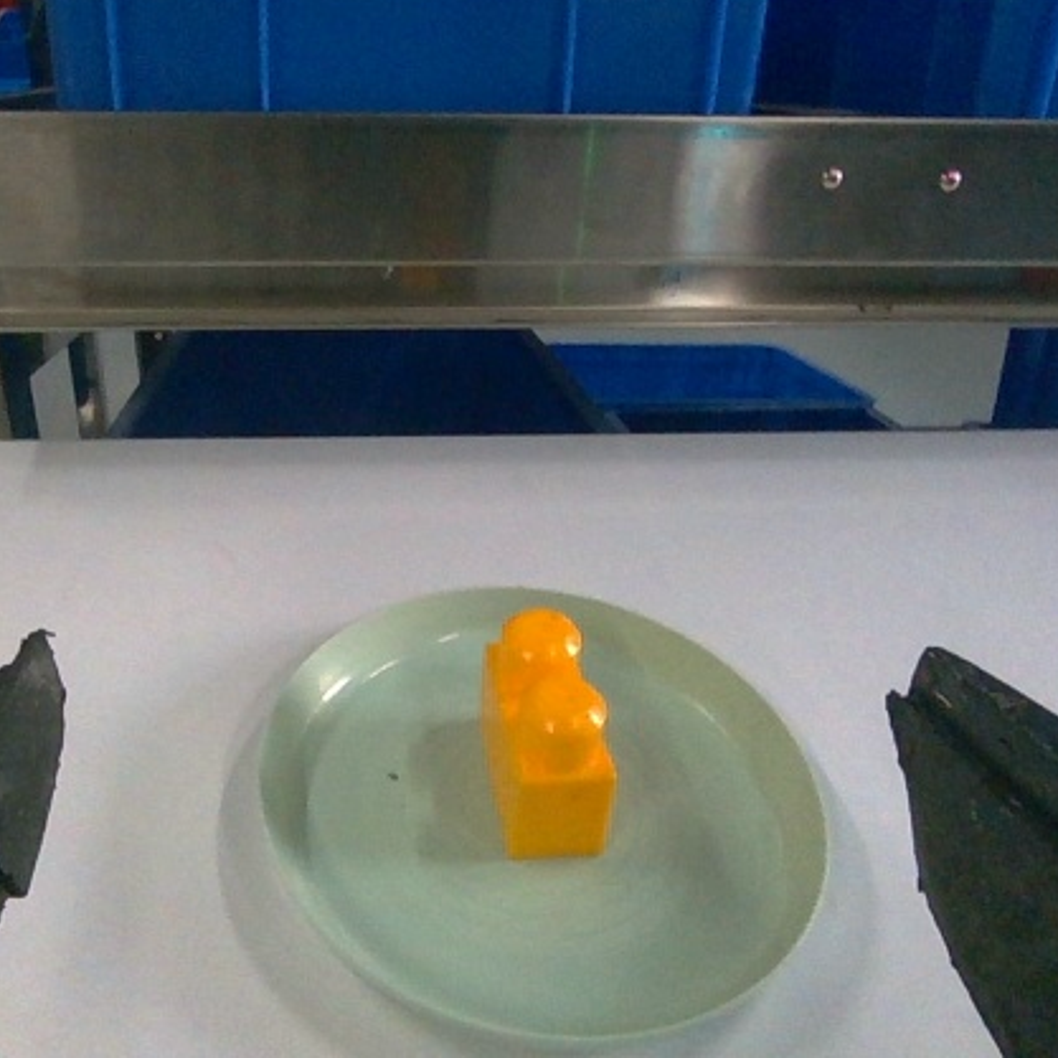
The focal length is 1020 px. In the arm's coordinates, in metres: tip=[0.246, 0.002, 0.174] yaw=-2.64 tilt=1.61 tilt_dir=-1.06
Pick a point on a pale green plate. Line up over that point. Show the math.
Pale green plate: pixel (361, 843)
Spot straight below the gripper: below the picture
Offset right in the picture ≈ -0.013 m
Offset up in the picture ≈ 0.151 m
Picture right, in the arm's axes = (cos(yaw), sin(yaw)) = (cos(-2.64), sin(-2.64)) = (-0.877, -0.481)
Picture up, in the arm's axes = (-sin(yaw), cos(yaw)) = (0.481, -0.877)
Move = offset right × picture right + offset up × picture up = -0.013 × (-0.877, -0.481) + 0.151 × (0.481, -0.877) = (0.084, -0.126) m
Target = tip + move = (0.246, 0.002) + (0.084, -0.126) = (0.330, -0.124) m
Length of the move = √(0.084² + (-0.126)²) = 0.151 m
Lined up before moving (within 0.02 m)? 0.151 ≥ 0.02, so no
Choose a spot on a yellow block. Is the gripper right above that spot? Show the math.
Yellow block: pixel (546, 734)
Spot straight below the gripper: below the picture
Offset right in the picture ≈ 0.042 m
Offset up in the picture ≈ 0.149 m
Picture right, in the arm's axes = (cos(yaw), sin(yaw)) = (cos(-2.64), sin(-2.64)) = (-0.877, -0.481)
Picture up, in the arm's axes = (-sin(yaw), cos(yaw)) = (0.481, -0.877)
Move = offset right × picture right + offset up × picture up = 0.042 × (-0.877, -0.481) + 0.149 × (0.481, -0.877) = (0.035, -0.151) m
Target = tip + move = (0.246, 0.002) + (0.035, -0.151) = (0.281, -0.149) m
Length of the move = √(0.035² + (-0.151)²) = 0.155 m
Lined up (within 0.02 m)? 0.155 ≥ 0.02, so no
